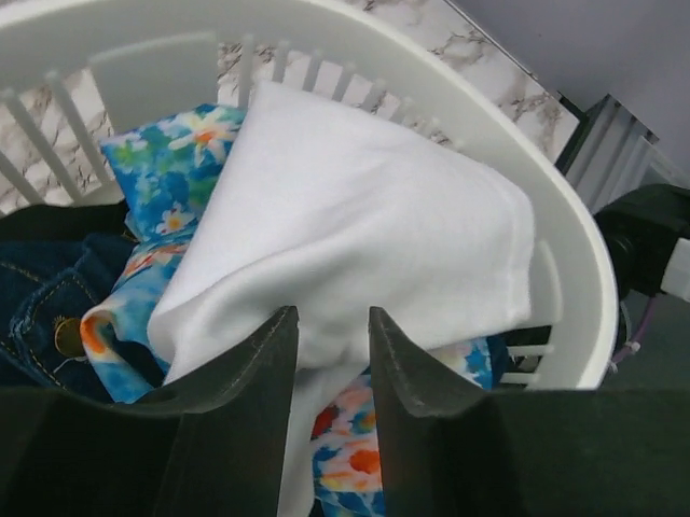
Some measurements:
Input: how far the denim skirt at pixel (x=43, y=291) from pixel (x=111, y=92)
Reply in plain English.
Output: The estimated distance from pixel (x=111, y=92) to the denim skirt at pixel (x=43, y=291) is 13.3 centimetres.
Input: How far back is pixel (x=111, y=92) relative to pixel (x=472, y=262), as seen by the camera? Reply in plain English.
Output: From the camera, pixel (x=111, y=92) is more distant than pixel (x=472, y=262) by 4.3 centimetres.
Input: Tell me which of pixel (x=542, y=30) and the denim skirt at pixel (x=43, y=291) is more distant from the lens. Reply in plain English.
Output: Comparing the denim skirt at pixel (x=43, y=291) and pixel (x=542, y=30), the more distant object is pixel (x=542, y=30).
